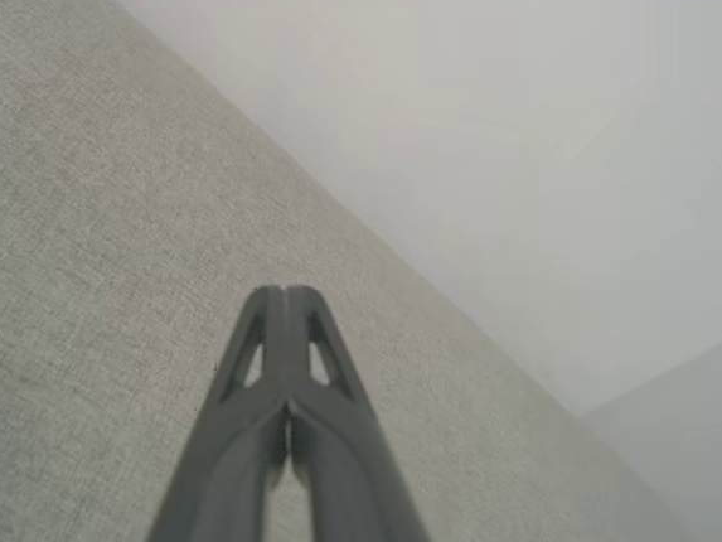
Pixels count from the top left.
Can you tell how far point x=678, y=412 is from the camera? 92.4 centimeters.
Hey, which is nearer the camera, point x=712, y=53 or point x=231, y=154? Point x=231, y=154.
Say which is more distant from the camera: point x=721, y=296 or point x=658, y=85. Point x=721, y=296.
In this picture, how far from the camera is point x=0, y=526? 17.0 centimeters.
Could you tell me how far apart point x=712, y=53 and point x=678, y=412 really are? 53.1 centimeters.
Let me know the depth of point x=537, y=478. 43.6 centimeters.
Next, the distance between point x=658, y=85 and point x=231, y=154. 43.7 centimeters.
